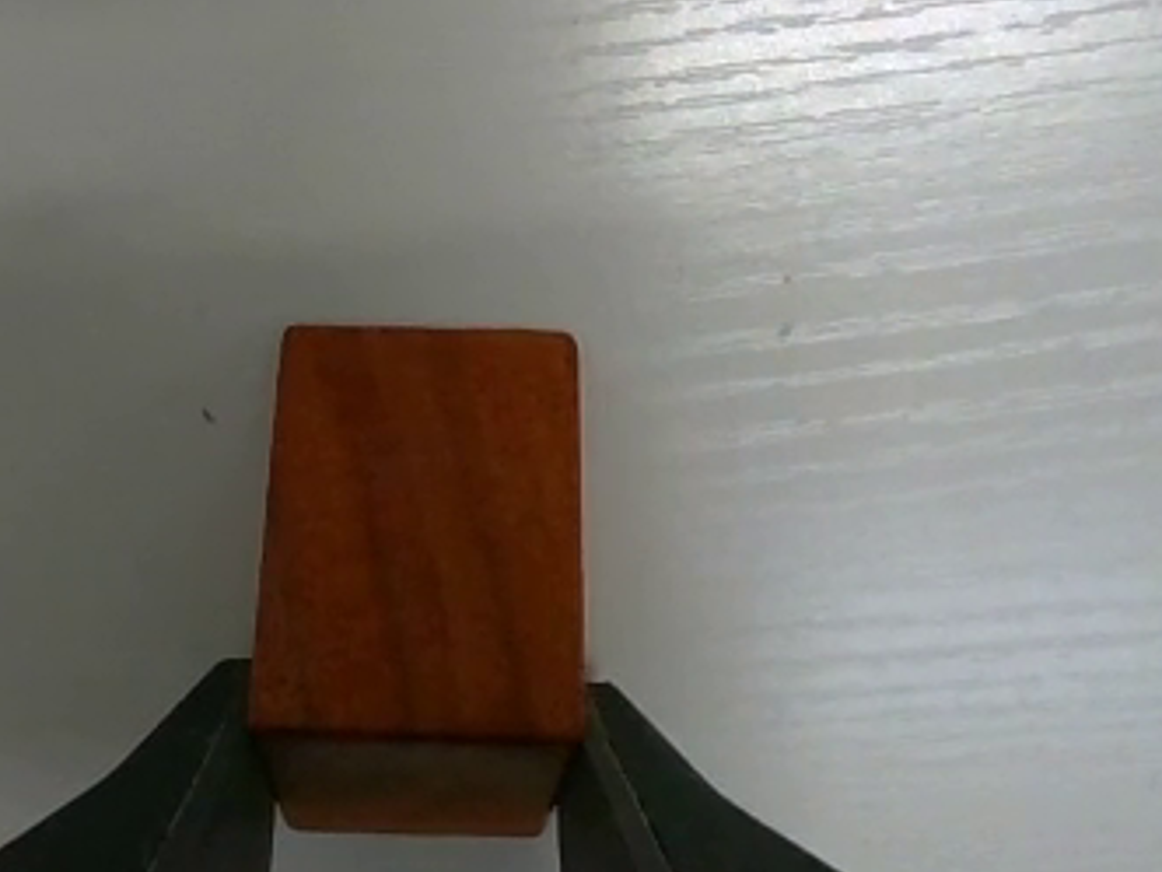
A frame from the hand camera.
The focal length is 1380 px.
The block at 421,709 measures 2.9 cm across.
Along its longest axis, the block at 421,709 measures 5.1 cm.
